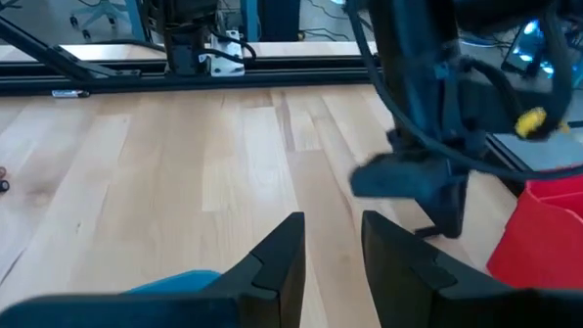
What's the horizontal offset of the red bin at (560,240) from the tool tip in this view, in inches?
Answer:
right 6.0
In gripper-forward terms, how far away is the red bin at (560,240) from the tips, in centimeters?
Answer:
7.9
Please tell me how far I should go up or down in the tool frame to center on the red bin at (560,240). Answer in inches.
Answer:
down 2.1
